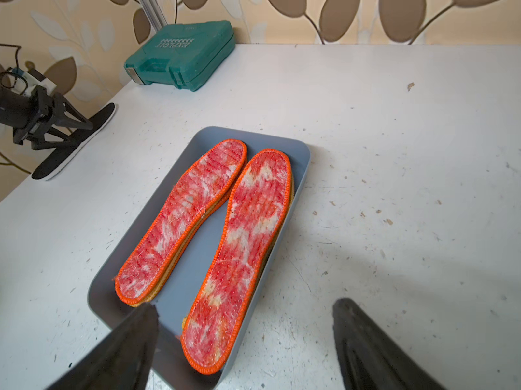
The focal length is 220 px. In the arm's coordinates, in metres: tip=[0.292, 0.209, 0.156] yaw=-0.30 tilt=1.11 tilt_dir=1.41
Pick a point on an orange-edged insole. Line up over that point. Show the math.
Orange-edged insole: at (196, 197)
Spot straight below the gripper: (283, 341)
Error right in the image ≈ -0.099 m
Error up in the image ≈ 0.154 m
Image right, in the arm's axes = (cos(yaw), sin(yaw)) = (cos(-0.30), sin(-0.30)) = (0.955, -0.296)
Image up, in the arm's axes = (-sin(yaw), cos(yaw)) = (0.296, 0.955)
Move = error right × image right + error up × image up = -0.099 × (0.955, -0.296) + 0.154 × (0.296, 0.955) = (-0.049, 0.176) m
Target = tip + move = (0.292, 0.209) + (-0.049, 0.176) = (0.243, 0.385) m
Distance to move = √((-0.049)² + 0.176²) = 0.183 m
Already lined up (within 0.02 m)? 0.183 ≥ 0.02, so no
